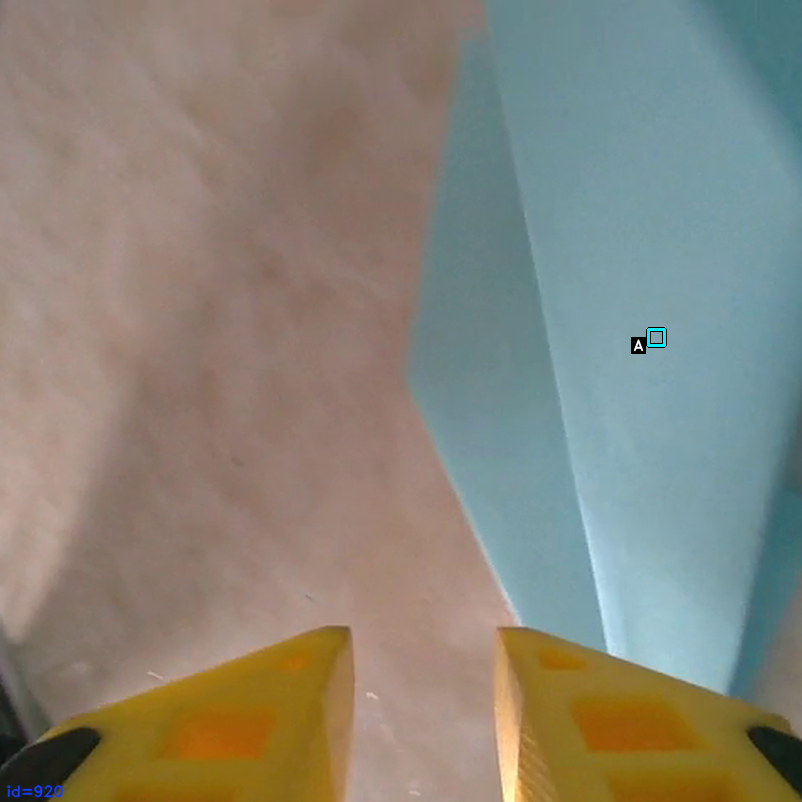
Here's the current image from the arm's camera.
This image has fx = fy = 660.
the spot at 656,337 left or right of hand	right
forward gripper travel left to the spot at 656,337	6.7 centimeters
